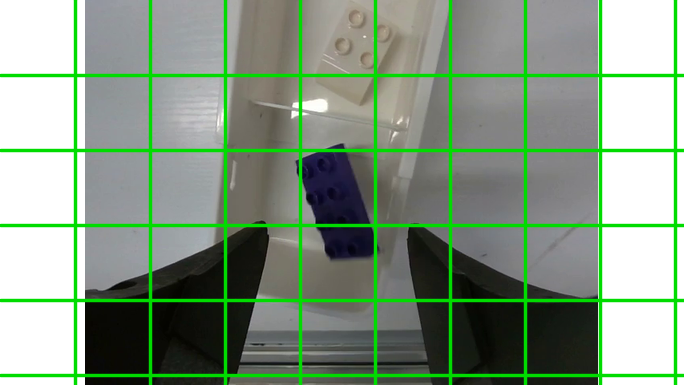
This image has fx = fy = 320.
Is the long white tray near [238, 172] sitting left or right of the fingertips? I'm going with left.
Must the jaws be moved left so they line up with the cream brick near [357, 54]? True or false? False.
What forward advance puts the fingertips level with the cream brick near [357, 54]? About 10.0 cm.
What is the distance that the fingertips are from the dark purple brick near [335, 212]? That's about 1.8 cm.
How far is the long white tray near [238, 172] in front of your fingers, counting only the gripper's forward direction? It's 4.1 cm.
